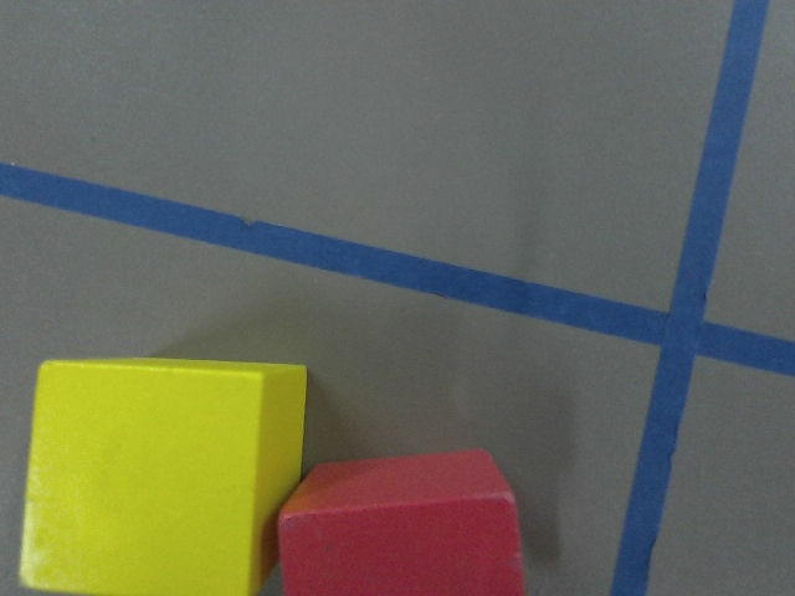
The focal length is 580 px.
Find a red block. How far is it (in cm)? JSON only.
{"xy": [417, 524], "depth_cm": 11.7}
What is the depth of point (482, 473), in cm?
13.6
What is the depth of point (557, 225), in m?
0.17
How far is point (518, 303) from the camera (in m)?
0.17
